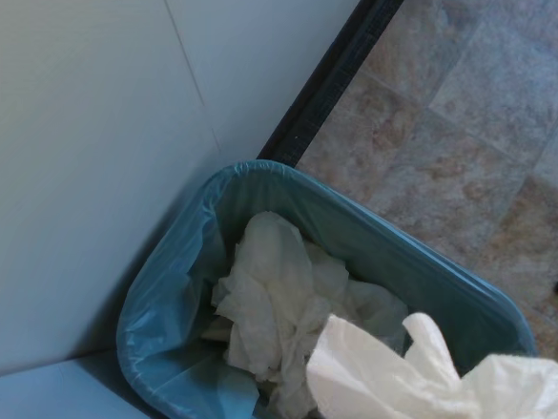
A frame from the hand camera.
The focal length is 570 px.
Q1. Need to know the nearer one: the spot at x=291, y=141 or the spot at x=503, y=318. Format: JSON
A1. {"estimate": "spot at x=503, y=318"}

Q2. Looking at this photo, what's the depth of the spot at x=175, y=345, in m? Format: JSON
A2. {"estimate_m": 0.612}

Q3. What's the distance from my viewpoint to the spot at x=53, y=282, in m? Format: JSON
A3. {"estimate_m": 0.421}

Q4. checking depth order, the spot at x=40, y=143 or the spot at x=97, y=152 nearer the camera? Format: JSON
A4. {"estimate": "spot at x=40, y=143"}

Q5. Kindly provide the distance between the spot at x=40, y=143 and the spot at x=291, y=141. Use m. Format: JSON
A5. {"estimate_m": 0.670}

